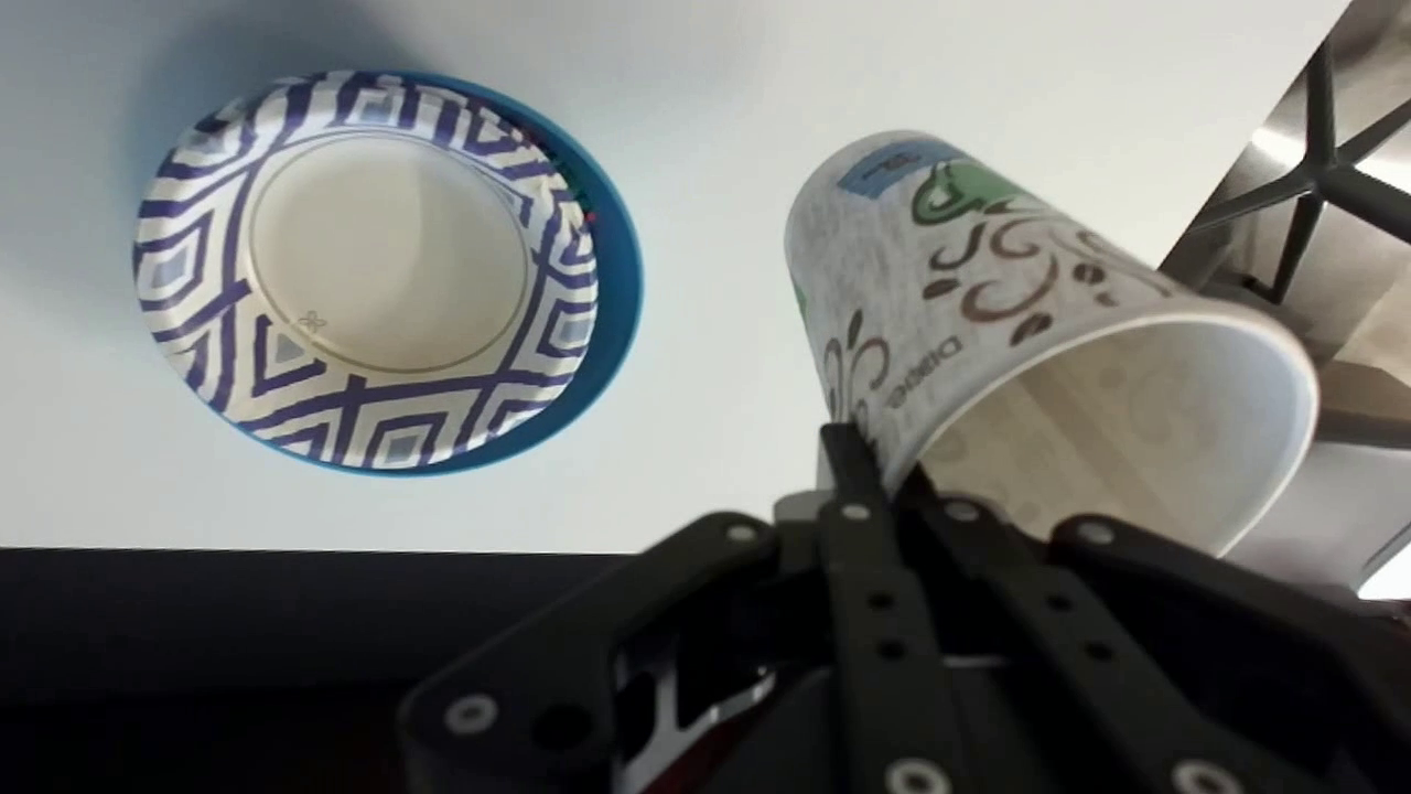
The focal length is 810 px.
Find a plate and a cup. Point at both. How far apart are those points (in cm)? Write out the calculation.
Plate: pixel (365, 260), depth ≈ 30.9 cm
Cup: pixel (1080, 389), depth ≈ 20.3 cm
Gap in the image plane ≈ 23.0 cm
Depth gap = 30.9 − 20.3 = 10.6 cm
Total distance = √(gap in the image plane² + depth gap²) = √(23.0² + 10.6²) = 25.3 cm
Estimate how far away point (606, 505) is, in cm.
49.5
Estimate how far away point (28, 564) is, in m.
0.648
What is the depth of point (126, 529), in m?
0.404
